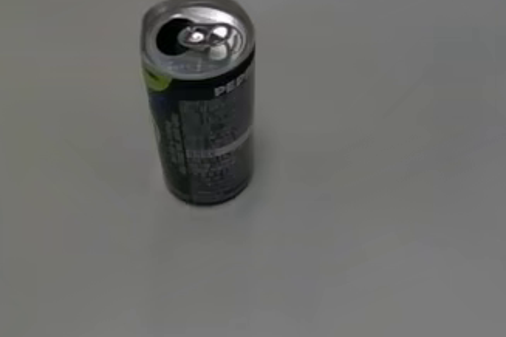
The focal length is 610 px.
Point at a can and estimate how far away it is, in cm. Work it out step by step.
Location: (198, 67)
Opposite edges: (149, 99), (253, 99)
Apparent span = 253 - 149 = 104 px
Physical span ≈ 4.8 cm
Distance from the camera = focal length * physical span / apparent span = 610 * 4.8 / 104 = 28.2 cm
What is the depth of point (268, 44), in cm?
40.4
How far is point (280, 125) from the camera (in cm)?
36.9
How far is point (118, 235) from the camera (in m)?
0.338
